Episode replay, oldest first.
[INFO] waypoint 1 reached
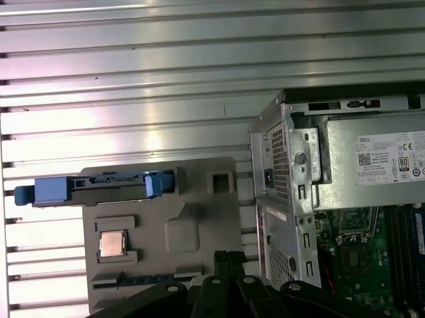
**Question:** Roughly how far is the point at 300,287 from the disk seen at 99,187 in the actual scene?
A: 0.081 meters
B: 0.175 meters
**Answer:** B

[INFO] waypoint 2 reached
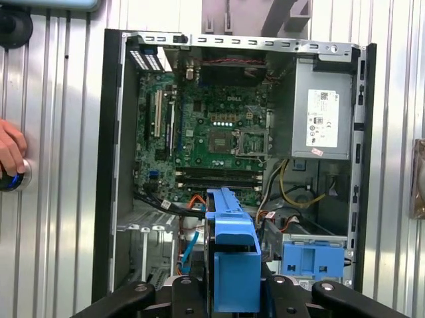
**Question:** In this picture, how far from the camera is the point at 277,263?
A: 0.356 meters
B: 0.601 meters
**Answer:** A

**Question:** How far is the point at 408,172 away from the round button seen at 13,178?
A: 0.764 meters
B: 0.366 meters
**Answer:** A

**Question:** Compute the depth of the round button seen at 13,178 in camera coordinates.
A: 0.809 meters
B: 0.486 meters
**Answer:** B

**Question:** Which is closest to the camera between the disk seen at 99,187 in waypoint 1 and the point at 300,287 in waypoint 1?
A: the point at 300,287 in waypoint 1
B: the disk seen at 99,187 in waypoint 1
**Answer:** A

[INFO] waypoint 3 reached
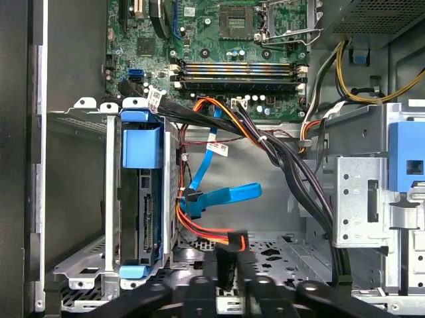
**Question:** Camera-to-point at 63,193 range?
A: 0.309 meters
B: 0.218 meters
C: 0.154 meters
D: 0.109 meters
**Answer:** B

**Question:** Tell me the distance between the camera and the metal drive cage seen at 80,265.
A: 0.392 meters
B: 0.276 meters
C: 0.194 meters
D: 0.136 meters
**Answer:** C

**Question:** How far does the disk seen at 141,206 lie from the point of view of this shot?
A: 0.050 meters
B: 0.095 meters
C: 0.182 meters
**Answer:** C

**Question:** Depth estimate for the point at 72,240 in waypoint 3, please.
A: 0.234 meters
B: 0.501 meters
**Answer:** A

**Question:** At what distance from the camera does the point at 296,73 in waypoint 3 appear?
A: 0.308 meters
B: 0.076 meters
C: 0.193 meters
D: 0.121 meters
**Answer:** A

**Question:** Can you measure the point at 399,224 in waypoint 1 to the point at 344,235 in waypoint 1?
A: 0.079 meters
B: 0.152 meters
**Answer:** A

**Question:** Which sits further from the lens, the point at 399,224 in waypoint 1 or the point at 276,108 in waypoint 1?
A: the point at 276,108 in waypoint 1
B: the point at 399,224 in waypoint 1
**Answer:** B

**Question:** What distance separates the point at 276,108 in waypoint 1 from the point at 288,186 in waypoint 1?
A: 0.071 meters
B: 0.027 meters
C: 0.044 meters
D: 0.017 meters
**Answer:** A

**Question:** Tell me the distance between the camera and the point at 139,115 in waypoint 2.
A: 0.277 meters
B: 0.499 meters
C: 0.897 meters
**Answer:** B

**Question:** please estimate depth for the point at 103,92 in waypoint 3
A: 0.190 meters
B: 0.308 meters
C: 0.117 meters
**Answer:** B

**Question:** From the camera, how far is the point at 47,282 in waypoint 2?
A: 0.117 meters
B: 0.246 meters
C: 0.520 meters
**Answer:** C

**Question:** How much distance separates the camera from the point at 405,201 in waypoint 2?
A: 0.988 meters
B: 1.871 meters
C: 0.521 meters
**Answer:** C

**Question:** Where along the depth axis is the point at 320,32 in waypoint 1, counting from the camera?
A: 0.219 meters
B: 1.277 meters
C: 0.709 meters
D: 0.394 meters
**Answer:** D

